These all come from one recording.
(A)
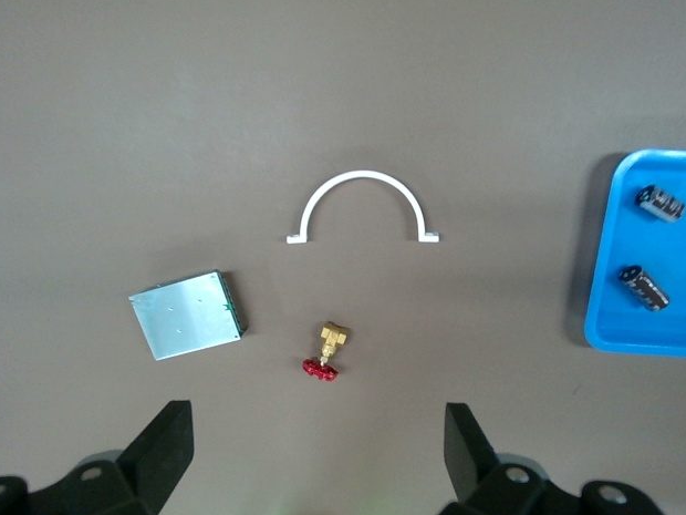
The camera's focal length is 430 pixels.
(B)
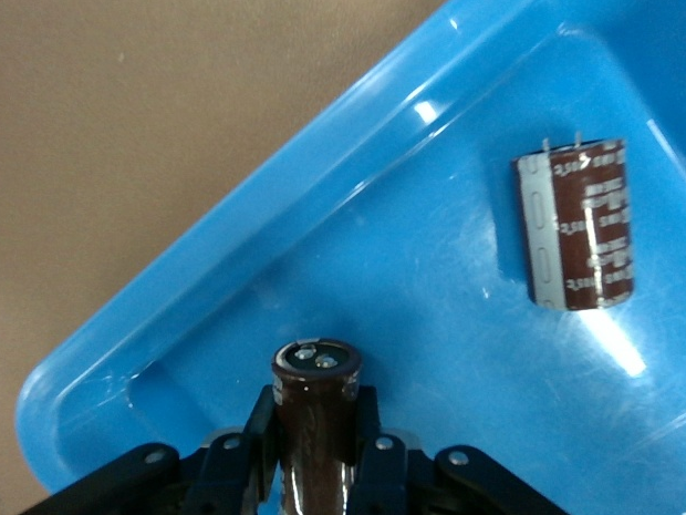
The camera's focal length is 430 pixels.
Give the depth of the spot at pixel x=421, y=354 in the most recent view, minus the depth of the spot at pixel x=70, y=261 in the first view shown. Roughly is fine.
-0.45 m
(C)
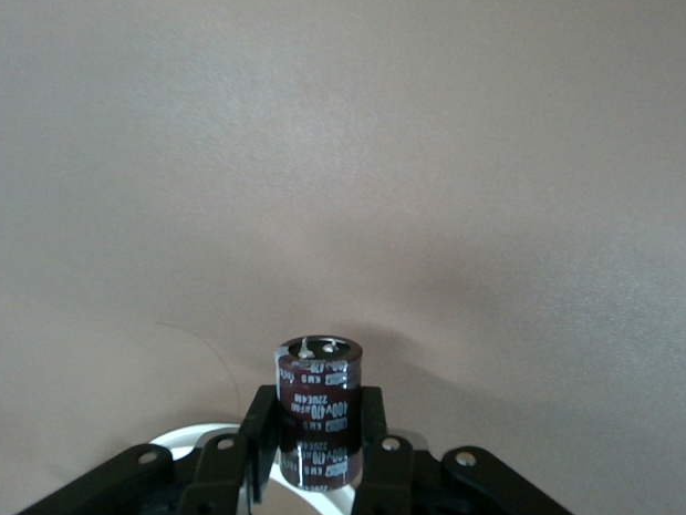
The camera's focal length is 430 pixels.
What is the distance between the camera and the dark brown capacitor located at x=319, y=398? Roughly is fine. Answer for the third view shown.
roughly 0.14 m
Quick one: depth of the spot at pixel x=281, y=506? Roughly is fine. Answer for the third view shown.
roughly 0.22 m
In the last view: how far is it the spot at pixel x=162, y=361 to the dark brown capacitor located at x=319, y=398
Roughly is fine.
roughly 0.12 m
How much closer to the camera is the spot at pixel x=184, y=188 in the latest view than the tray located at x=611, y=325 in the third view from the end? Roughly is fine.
0.38 m
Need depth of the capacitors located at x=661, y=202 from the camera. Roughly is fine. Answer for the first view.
roughly 0.52 m
